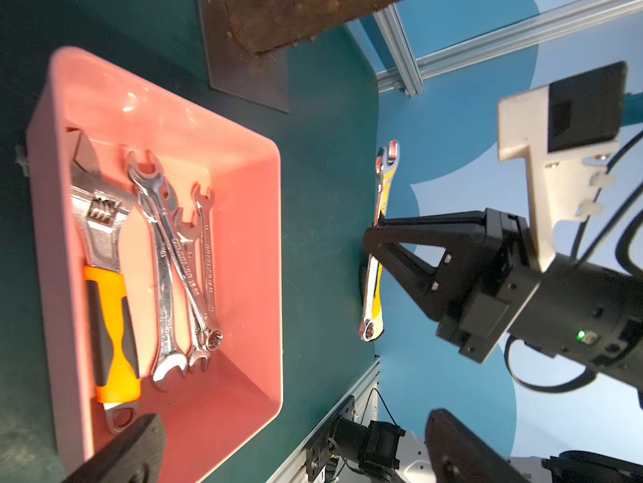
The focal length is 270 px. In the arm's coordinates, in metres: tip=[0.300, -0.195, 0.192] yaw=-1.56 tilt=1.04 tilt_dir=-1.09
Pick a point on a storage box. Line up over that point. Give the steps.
Storage box: pixel (217, 406)
Where the gripper would land: (97, 320)
Error right in the picture ~ 0.083 m
Error up in the picture ~ -0.094 m
Picture right, in the arm's axes = (cos(yaw), sin(yaw)) = (cos(-1.56), sin(-1.56)) = (0.011, -1.000)
Picture up, in the arm's axes = (-sin(yaw), cos(yaw)) = (1.000, 0.011)
Move = error right * picture right + error up * picture up = 0.083 * (0.011, -1.000) + (-0.094) * (1.000, 0.011) = (-0.093, -0.084) m
New position = tip + move = (0.300, -0.195) + (-0.093, -0.084) = (0.207, -0.279) m
Length of the move = sqrt((-0.093)**2 + (-0.084)**2) = 0.125 m
Already lined up (within 0.02 m)? 0.125 >= 0.02, so no
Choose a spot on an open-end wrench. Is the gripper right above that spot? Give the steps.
Open-end wrench: pixel (171, 358)
Where the gripper would land: (97, 320)
Error right in the picture ~ 0.058 m
Error up in the picture ~ -0.049 m
Picture right, in the arm's axes = (cos(yaw), sin(yaw)) = (cos(-1.56), sin(-1.56)) = (0.011, -1.000)
Picture up, in the arm's axes = (-sin(yaw), cos(yaw)) = (1.000, 0.011)
Move = error right * picture right + error up * picture up = 0.058 * (0.011, -1.000) + (-0.049) * (1.000, 0.011) = (-0.048, -0.059) m
New position = tip + move = (0.300, -0.195) + (-0.048, -0.059) = (0.252, -0.254) m
Length of the move = sqrt((-0.048)**2 + (-0.059)**2) = 0.076 m
Lined up (within 0.02 m)? 0.076 >= 0.02, so no
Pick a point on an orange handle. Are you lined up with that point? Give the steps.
Orange handle: pixel (115, 354)
Where the gripper would land: (97, 320)
Error right in the picture ~ 0.009 m
Error up in the picture ~ -0.025 m
Picture right, in the arm's axes = (cos(yaw), sin(yaw)) = (cos(-1.56), sin(-1.56)) = (0.011, -1.000)
Picture up, in the arm's axes = (-sin(yaw), cos(yaw)) = (1.000, 0.011)
Move = error right * picture right + error up * picture up = 0.009 * (0.011, -1.000) + (-0.025) * (1.000, 0.011) = (-0.025, -0.009) m
New position = tip + move = (0.300, -0.195) + (-0.025, -0.009) = (0.275, -0.204) m
Length of the move = sqrt((-0.025)**2 + (-0.009)**2) = 0.027 m
Lined up (within 0.02 m)? 0.027 >= 0.02, so no
